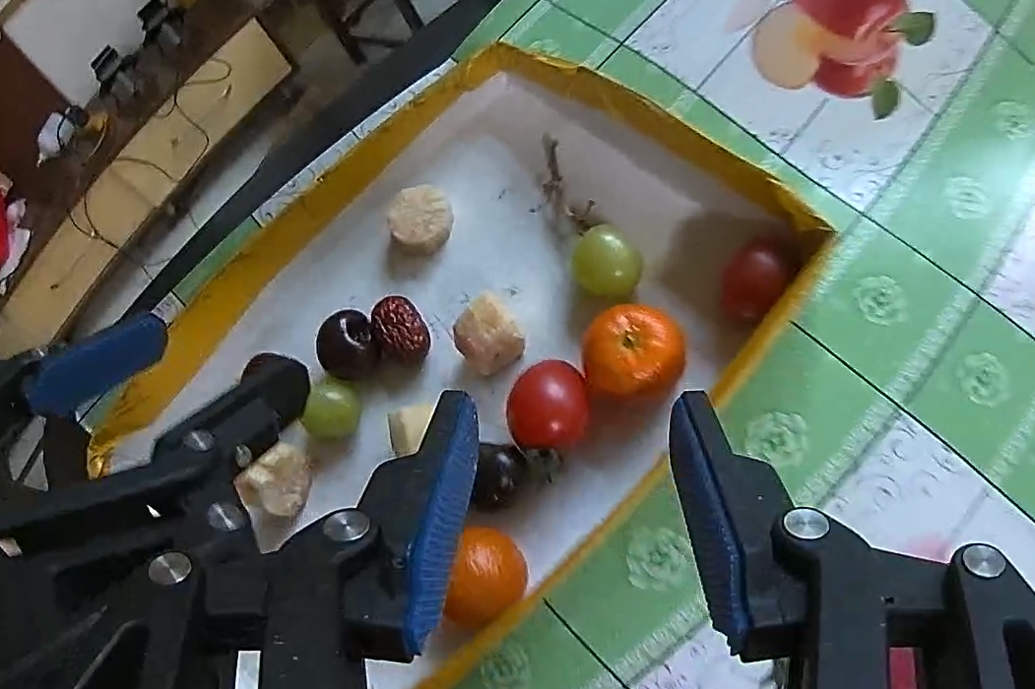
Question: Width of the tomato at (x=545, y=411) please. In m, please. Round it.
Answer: About 0.03 meters

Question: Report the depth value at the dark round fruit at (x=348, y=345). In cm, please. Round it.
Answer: About 23 centimeters

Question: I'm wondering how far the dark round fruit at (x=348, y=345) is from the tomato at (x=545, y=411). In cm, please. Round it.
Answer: About 9 centimeters

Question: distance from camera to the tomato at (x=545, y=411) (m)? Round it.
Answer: About 0.19 meters

